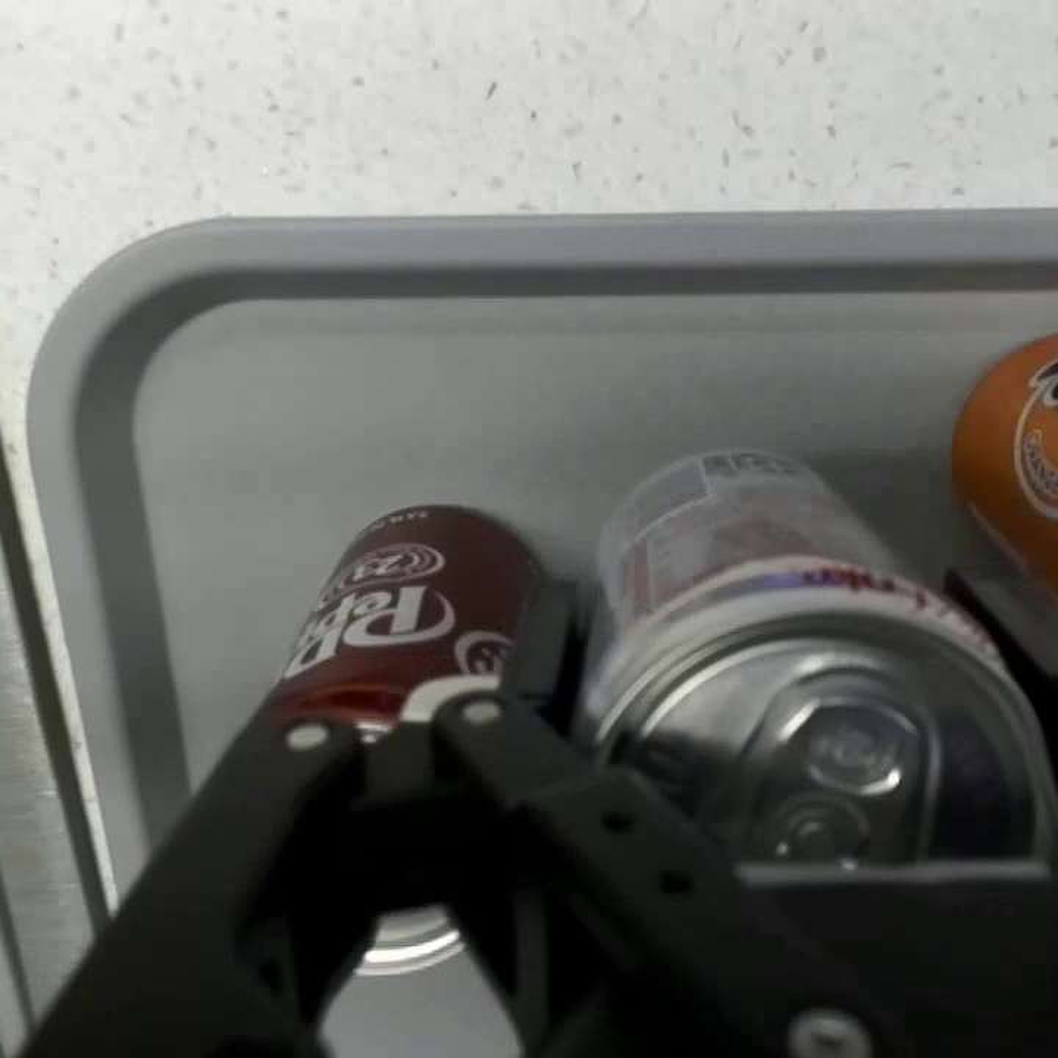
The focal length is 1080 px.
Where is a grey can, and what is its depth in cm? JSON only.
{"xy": [804, 695], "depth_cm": 11.8}
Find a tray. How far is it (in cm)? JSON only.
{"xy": [313, 372], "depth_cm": 26.7}
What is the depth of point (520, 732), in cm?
11.9
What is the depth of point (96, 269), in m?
0.246
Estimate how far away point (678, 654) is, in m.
0.120
